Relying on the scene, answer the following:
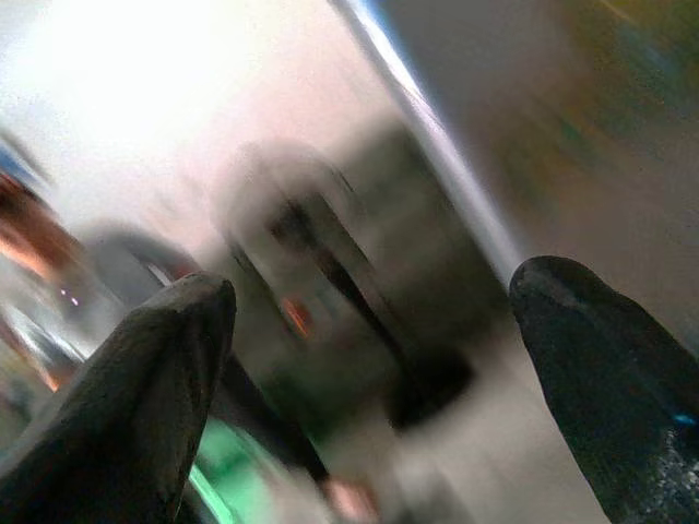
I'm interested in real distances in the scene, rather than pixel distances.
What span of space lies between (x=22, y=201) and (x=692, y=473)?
40.78 inches

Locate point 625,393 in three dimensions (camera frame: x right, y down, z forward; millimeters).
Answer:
(41, 20, 65)

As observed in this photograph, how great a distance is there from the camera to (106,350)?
0.218ft

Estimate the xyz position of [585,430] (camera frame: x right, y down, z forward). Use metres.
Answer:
(0.041, 0.030, 0.076)

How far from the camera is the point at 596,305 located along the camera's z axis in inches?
2.91

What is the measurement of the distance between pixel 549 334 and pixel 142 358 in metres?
0.073

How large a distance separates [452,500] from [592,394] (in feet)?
2.961

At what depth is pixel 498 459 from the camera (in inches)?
33.06

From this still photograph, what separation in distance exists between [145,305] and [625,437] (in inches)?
3.26

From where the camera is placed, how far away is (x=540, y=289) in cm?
8.7

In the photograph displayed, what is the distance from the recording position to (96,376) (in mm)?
62

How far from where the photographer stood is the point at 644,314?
7.2 centimetres

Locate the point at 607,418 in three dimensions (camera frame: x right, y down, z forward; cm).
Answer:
(4.2, 2.6, 7.0)

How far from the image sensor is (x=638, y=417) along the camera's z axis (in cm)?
6.3

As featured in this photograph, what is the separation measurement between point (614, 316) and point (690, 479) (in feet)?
0.080

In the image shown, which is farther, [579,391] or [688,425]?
[579,391]

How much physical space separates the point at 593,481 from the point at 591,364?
0.80 inches

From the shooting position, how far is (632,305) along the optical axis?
0.246 ft

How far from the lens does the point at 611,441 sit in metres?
0.070

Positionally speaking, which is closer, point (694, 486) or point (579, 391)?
point (694, 486)
